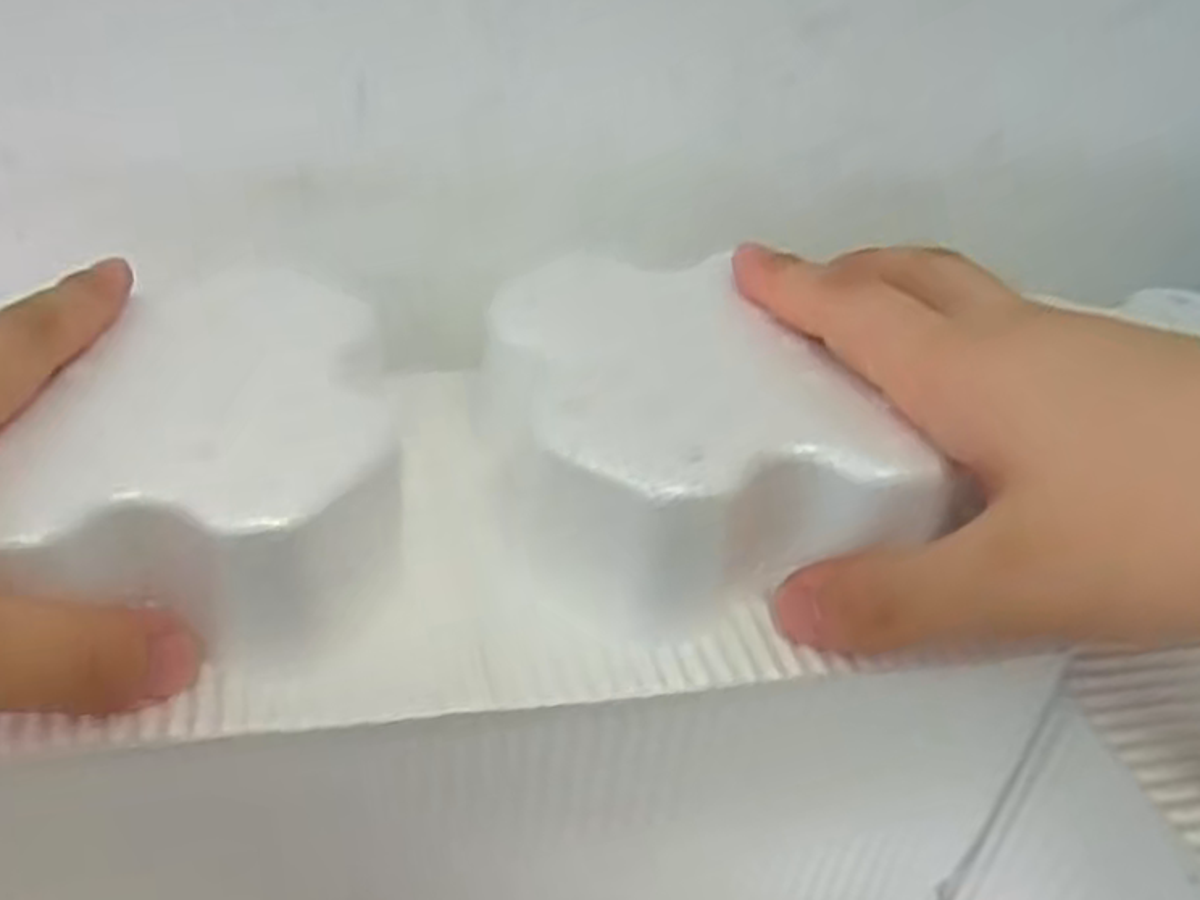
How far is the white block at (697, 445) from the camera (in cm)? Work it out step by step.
Edge pixels: (503, 489), (972, 489)
Physical size ≈ 12.8 cm
Apparent size = 972 − 503 = 469 px
Focal length ≈ 1110 px
Depth = focal length × physical size / apparent size = 1110 × 12.8 / 469 = 30.3 cm
